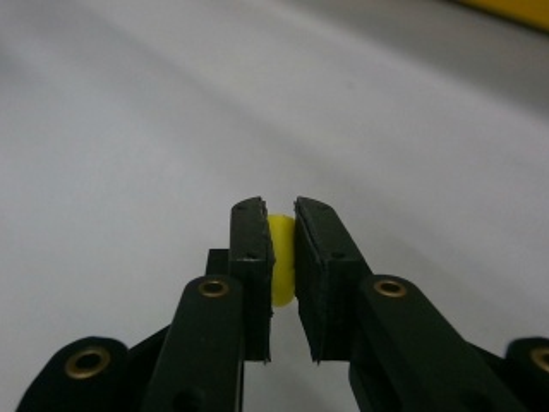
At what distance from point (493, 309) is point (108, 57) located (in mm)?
222

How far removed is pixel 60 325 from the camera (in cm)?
12.9

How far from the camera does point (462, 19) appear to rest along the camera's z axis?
0.694ft

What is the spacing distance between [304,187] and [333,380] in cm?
7.4

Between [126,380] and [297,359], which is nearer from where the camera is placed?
[126,380]

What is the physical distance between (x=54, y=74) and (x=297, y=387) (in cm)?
20.7

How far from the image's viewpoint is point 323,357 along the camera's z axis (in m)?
0.078

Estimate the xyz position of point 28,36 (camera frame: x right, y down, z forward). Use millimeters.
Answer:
(-157, -108, 224)

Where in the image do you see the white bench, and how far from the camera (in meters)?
(57,172), 0.167 meters

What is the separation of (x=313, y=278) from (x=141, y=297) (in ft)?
0.268

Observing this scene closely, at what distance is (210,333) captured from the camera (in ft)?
0.194

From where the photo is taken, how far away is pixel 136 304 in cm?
13.3

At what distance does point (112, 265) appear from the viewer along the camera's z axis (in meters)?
0.142

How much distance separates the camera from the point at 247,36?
21.3cm

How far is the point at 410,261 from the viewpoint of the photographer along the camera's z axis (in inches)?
5.49

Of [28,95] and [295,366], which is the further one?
[28,95]

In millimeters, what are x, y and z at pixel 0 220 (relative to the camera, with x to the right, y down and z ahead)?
(-120, 6, 153)
